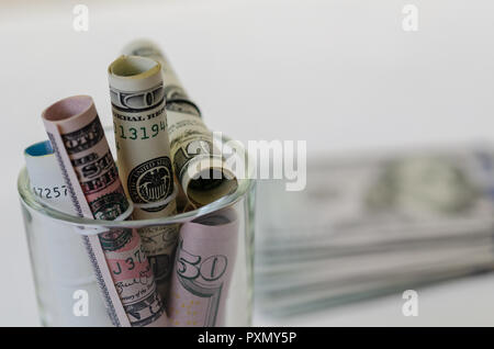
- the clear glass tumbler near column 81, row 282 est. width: 7.8cm
